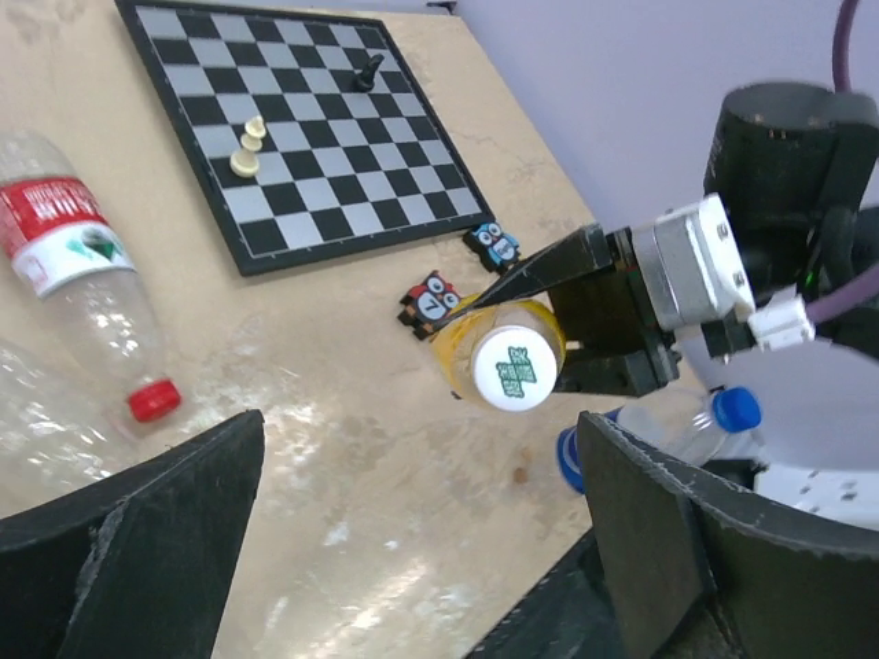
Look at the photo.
**Question:** If the camera photo were rotated 360 degrees, which side of the red cap at (157, 398) would the yellow bottle at (499, 353) appear on: left or right?
**Answer:** right

**Question:** If I put my fingers on the left side of the yellow bottle at (499, 353), from the camera's view, are they between the yellow bottle at (499, 353) and the red cap at (157, 398)?
**Answer:** yes

**Question:** Would the yellow bottle at (499, 353) need a longer hook than the red cap at (157, 398) to pull it in to the camera?
**Answer:** no

**Question:** Towing the yellow bottle at (499, 353) and the red cap at (157, 398) away from the lens together, is the yellow bottle at (499, 353) the trailing one?
**Answer:** yes

